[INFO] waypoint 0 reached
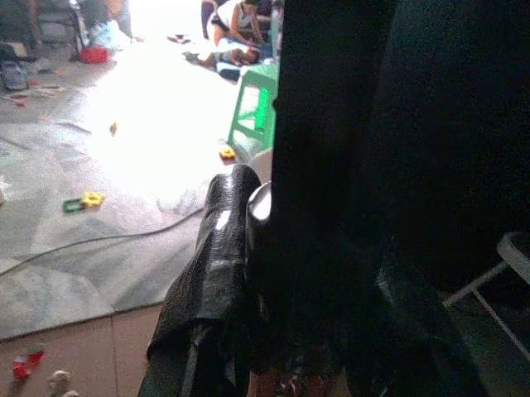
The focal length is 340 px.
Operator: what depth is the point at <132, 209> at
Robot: 124.3 cm
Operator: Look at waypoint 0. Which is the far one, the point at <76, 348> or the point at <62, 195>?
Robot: The point at <62, 195>
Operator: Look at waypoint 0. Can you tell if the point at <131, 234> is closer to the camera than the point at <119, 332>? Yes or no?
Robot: No
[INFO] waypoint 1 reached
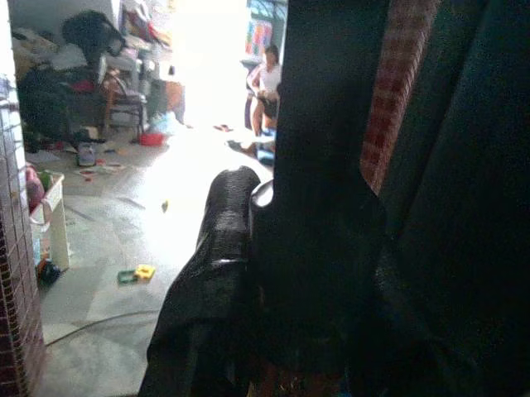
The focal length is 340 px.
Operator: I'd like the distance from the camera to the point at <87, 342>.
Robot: 102.3 cm
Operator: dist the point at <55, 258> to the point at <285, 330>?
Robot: 143.8 cm
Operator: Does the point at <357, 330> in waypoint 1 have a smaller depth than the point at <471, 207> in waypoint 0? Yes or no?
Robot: Yes
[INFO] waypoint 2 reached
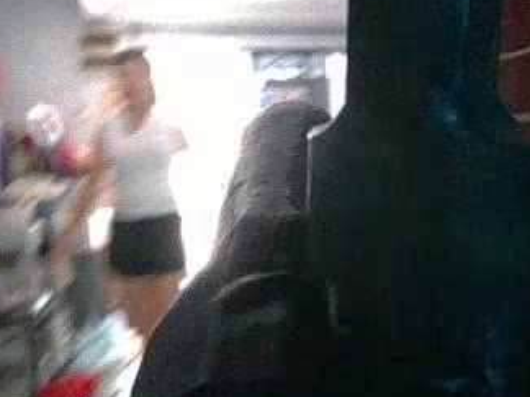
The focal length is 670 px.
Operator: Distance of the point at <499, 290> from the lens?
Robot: 5.9 cm
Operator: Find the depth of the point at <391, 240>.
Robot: 5.9 cm
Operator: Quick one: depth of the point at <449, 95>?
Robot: 5.8 cm
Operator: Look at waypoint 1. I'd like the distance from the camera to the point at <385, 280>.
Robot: 6.3 cm
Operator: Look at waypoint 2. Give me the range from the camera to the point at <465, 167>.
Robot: 5.7 cm
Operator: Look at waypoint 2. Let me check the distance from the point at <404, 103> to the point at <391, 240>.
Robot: 1.2 cm
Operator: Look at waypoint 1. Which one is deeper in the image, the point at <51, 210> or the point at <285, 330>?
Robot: The point at <51, 210>
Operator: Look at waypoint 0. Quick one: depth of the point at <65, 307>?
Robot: 90.3 cm
